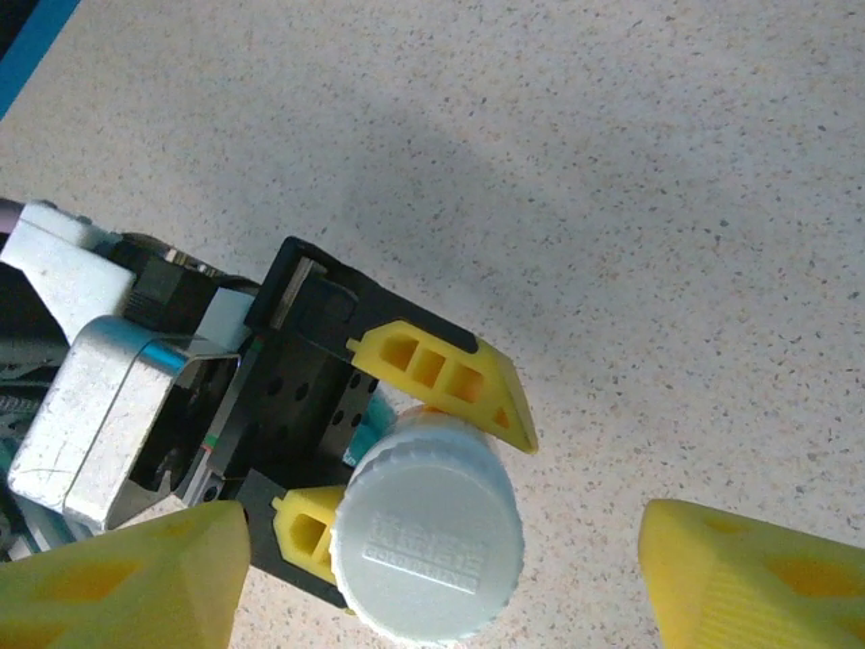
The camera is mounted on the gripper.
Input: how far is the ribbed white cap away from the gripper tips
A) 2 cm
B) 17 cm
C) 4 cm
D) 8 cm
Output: A
